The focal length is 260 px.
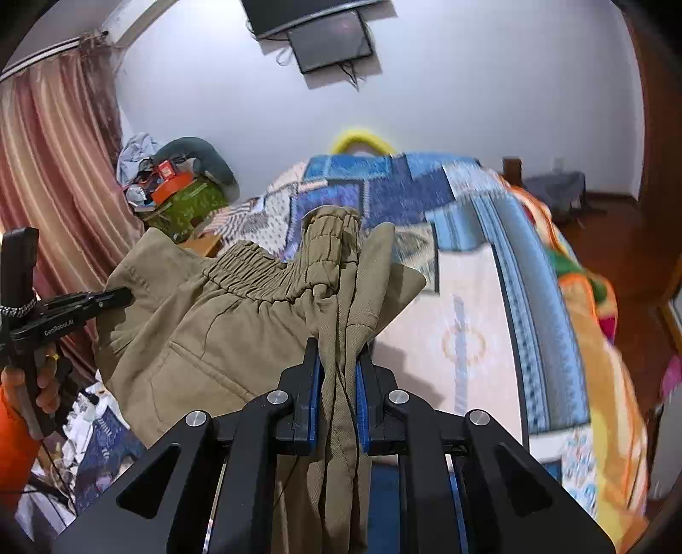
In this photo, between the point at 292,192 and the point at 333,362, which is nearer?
the point at 333,362

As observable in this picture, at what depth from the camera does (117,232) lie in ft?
4.317

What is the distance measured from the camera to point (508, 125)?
1050 mm

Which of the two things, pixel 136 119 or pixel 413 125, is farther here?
pixel 136 119

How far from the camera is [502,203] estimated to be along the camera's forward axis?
1.278 ft

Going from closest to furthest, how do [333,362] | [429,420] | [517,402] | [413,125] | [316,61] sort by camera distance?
[429,420] < [333,362] < [517,402] < [316,61] < [413,125]

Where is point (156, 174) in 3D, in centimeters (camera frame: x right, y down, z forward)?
(-121.7, -74.4, 141.2)

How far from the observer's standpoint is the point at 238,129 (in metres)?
1.391

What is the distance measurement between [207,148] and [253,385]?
1.728 m

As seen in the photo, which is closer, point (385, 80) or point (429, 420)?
point (429, 420)

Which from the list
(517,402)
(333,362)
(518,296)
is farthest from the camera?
(518,296)

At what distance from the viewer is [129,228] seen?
54.66 inches

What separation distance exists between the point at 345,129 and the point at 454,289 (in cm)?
131.8

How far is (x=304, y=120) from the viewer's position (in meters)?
1.309

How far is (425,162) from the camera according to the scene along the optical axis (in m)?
0.593

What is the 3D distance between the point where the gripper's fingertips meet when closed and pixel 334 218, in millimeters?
80

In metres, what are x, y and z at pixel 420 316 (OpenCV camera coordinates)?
(0.111, 0.044, 0.318)

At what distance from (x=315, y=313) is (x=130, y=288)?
9.39 inches

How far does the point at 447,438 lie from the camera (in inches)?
2.41

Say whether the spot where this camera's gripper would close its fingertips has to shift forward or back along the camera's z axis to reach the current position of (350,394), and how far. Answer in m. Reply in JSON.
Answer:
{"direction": "back", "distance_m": 0.025}

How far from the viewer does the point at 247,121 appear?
1.352 m

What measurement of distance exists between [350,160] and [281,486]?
0.810m

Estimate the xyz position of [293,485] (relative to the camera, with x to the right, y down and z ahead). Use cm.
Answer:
(-1.6, 8.4, 8.5)

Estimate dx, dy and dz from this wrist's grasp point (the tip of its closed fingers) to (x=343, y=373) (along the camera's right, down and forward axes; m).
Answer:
(0.004, 0.004, -0.017)

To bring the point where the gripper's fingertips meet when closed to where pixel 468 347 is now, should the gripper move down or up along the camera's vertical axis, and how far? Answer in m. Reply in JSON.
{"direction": "down", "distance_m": 0.039}

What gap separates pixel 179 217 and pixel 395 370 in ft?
5.165

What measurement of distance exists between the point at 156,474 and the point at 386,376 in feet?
0.274
